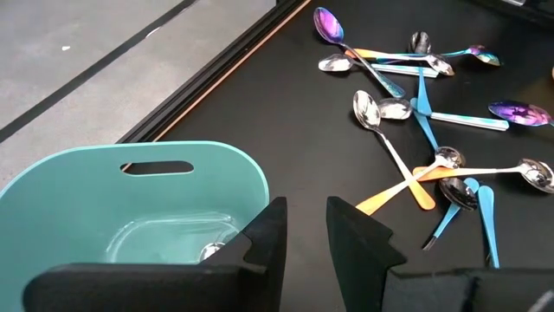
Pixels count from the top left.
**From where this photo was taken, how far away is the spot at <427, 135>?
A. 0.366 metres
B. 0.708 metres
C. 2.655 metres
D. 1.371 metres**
A

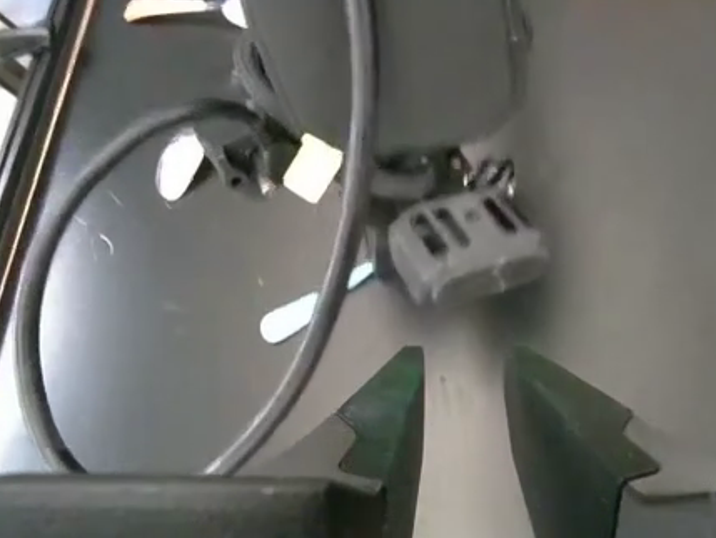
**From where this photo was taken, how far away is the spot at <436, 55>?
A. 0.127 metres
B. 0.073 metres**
A

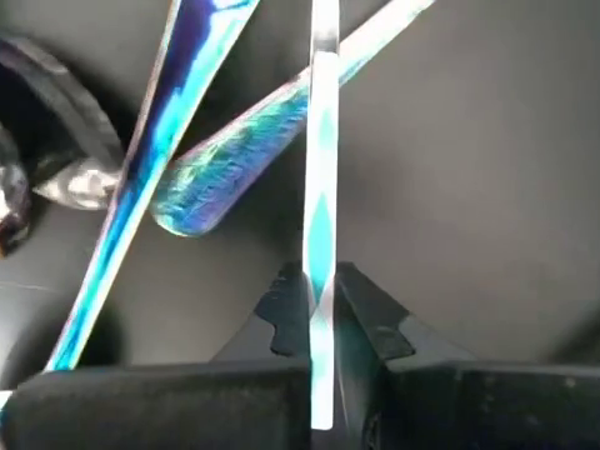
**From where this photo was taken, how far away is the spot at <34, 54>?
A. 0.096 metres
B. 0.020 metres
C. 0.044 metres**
A

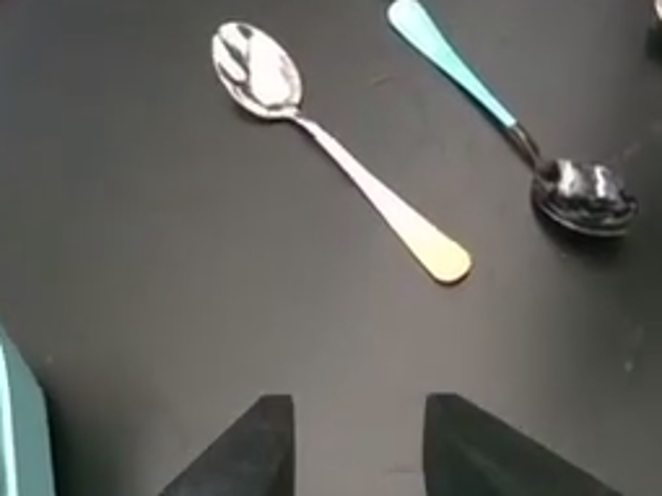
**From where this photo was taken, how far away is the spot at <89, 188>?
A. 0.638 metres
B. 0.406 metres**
B

